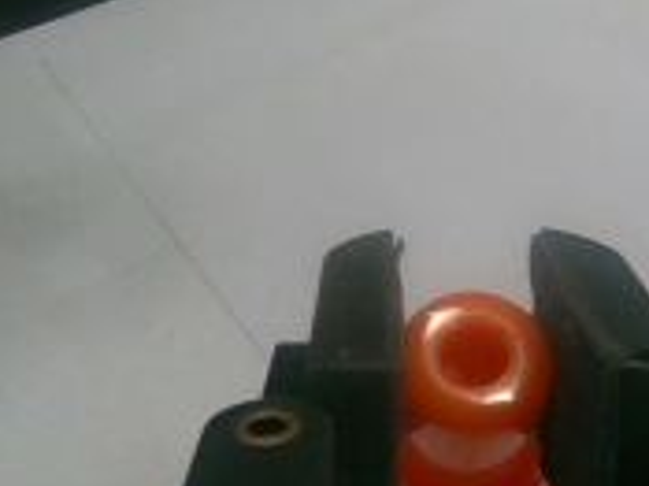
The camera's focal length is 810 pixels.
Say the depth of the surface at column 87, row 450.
23.4 cm
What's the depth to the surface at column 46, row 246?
31.3 cm
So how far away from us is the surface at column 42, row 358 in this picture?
26.8 cm
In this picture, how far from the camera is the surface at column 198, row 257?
29.1 cm
